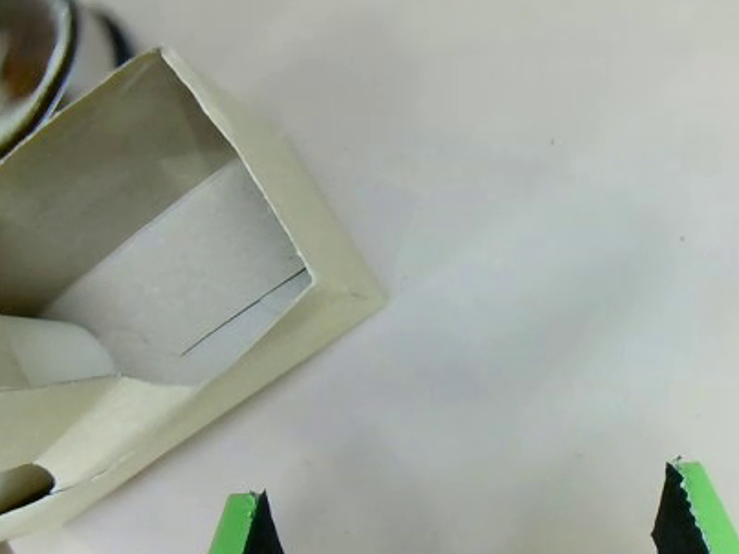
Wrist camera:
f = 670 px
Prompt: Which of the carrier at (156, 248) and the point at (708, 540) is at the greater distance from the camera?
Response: The carrier at (156, 248) is farther.

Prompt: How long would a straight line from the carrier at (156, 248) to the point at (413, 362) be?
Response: Around 12.0 cm.

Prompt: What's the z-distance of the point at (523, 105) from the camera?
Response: It's 24.8 cm away.

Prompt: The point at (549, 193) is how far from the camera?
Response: About 24.1 cm.

